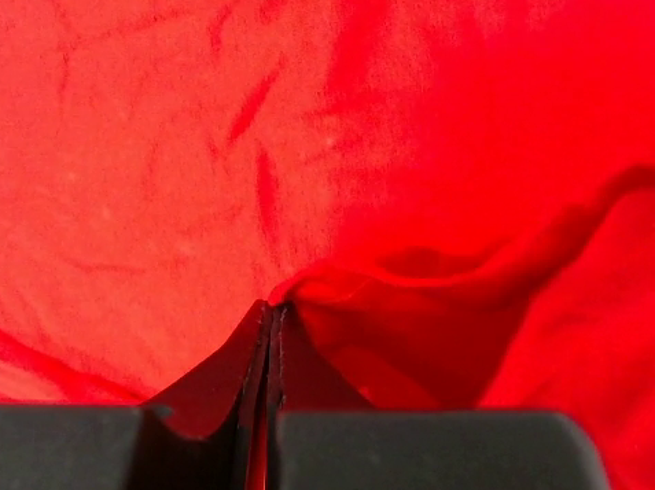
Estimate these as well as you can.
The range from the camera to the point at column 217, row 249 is 186 millimetres.
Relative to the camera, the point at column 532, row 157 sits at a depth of 137 millimetres.
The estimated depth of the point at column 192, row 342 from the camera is 204 millimetres.
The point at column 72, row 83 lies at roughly 190 millimetres from the camera.
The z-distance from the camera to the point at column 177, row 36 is 167 millimetres.
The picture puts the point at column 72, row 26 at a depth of 182 millimetres.
